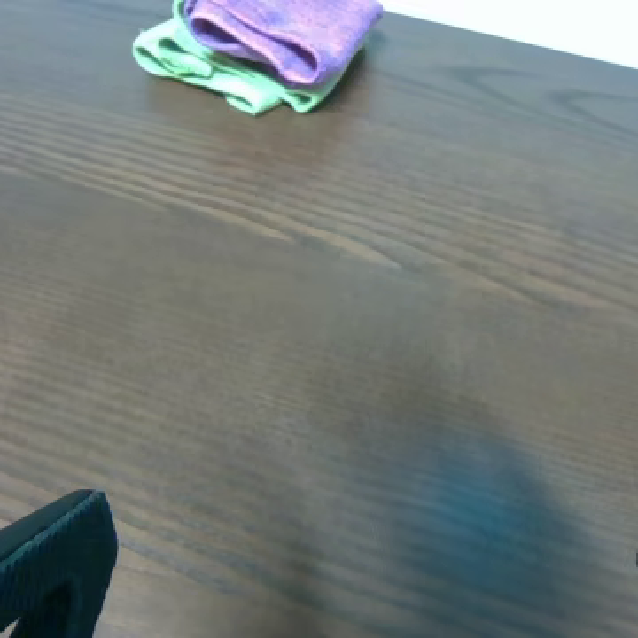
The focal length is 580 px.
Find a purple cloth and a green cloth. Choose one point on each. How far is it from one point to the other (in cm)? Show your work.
Purple cloth: at (300, 36), depth ≈ 37.1 cm
Green cloth: at (169, 54), depth ≈ 39.5 cm
Gap across the image ≈ 9.4 cm
Depth gap = 39.5 - 37.1 = 2.4 cm
Distance = √(gap across the image² + depth gap²) = √(9.4² + 2.4²) = 9.7 cm
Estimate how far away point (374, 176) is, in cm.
36.8
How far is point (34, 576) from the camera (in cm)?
7.4
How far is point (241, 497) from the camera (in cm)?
22.1
